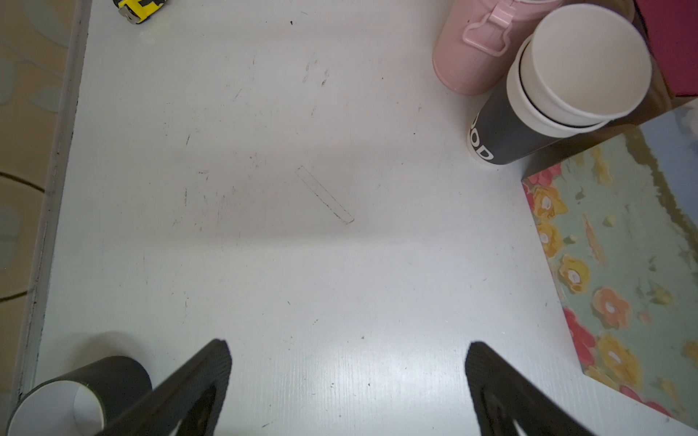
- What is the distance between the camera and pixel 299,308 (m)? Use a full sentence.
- In this image, the depth of pixel 299,308 is roughly 0.272 m.
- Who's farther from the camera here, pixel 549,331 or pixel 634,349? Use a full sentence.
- Of pixel 549,331 and pixel 634,349, the more distant from the viewpoint is pixel 549,331.
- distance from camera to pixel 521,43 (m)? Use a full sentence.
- Seen from the camera, pixel 521,43 lies at a depth of 0.236 m.
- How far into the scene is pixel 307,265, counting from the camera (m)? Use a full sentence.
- Relative to the camera, pixel 307,265 sits at a depth of 0.279 m.
